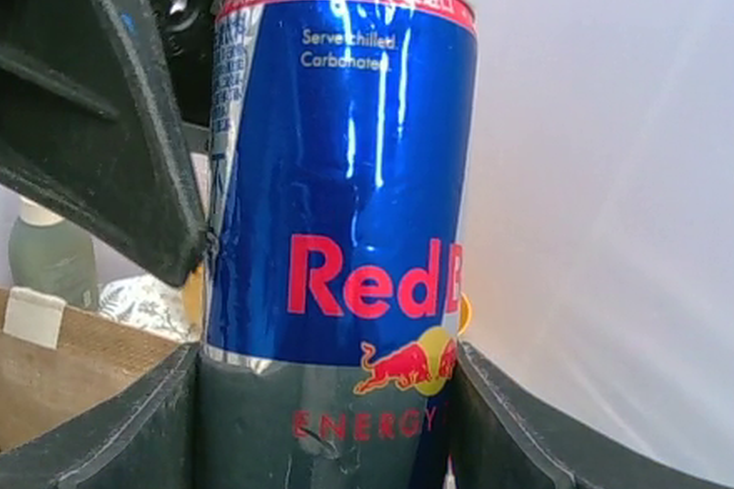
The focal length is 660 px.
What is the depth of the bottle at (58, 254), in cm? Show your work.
True size ≈ 9.3 cm
Edges: (10, 237), (96, 269)
Size in pixels = √((96 - 10)² + (269 - 237)²) = 92 px
Depth = focal length · true size / size in pixels = 660 · 9.3 / 92 = 66.7 cm
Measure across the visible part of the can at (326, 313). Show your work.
True size ≈ 4.9 cm
Edges: (205, 307), (458, 320)
Size in pixels = √((458 - 205)² + (320 - 307)²) = 253 px
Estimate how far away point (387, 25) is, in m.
0.11
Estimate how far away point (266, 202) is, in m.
0.12
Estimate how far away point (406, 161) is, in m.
0.11
